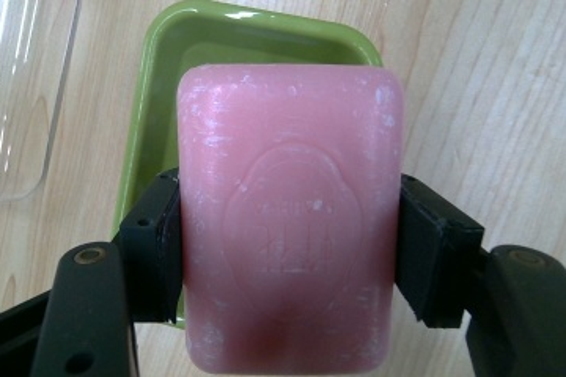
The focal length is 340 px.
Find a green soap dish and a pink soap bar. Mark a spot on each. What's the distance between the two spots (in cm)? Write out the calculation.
Green soap dish: at (203, 32), depth ≈ 13.0 cm
Pink soap bar: at (291, 128), depth ≈ 6.7 cm
Offset in the image plane ≈ 5.4 cm
Depth offset = 13.0 − 6.7 = 6.3 cm
Total distance = √(offset in the image plane² + depth offset²) = √(5.4² + 6.3²) = 8.3 cm
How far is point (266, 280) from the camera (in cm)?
7.2
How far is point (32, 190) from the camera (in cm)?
18.4
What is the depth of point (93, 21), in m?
0.17
